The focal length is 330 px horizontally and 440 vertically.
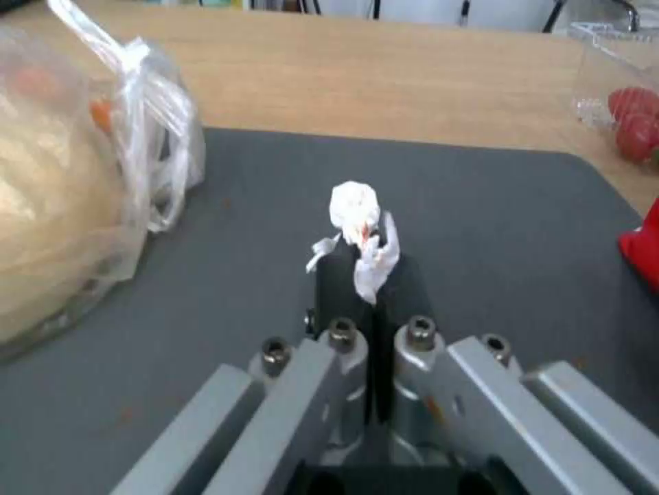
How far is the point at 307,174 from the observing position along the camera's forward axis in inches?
7.89

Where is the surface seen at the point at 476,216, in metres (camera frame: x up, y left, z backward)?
(0.013, -0.086, -0.194)

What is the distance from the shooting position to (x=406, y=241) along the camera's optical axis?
173mm

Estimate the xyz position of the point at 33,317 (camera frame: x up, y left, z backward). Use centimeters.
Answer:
(-1.8, 10.2, -11.4)

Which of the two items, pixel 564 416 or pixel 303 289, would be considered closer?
pixel 564 416

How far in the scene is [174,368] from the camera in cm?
11.9

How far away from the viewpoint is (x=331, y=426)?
0.271 ft

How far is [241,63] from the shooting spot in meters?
0.293

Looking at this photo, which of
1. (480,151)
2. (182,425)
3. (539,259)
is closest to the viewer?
(182,425)

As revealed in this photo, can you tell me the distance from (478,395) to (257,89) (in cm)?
24.3

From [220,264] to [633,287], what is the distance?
20.8cm

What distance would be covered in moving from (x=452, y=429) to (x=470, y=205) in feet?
0.468

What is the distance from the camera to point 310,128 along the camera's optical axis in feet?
0.773

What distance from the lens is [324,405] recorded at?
3.03 inches

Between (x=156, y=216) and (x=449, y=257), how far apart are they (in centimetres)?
14.2

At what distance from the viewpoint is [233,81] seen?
270 mm

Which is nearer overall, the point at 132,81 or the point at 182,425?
the point at 182,425

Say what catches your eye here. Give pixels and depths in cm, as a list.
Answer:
- crumpled white tissue [358,224]: 13.2 cm
